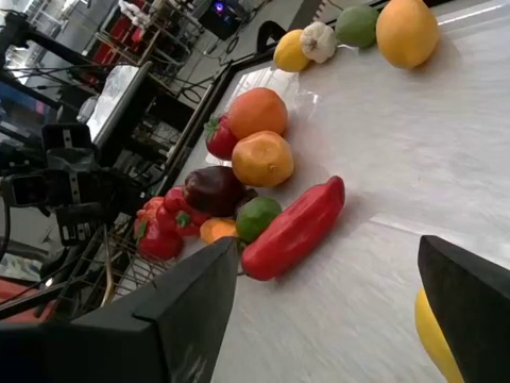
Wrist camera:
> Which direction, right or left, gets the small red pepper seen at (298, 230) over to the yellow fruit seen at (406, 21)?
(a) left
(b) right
b
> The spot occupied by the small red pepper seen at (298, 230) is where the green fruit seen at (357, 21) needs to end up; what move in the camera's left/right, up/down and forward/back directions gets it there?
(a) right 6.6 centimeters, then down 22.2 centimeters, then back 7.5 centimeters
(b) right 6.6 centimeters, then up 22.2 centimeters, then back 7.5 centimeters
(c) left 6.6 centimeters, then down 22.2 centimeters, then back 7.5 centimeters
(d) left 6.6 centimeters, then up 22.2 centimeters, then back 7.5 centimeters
c
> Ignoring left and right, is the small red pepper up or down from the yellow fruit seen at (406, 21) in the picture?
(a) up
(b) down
b
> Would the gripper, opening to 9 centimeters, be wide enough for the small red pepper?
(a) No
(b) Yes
b
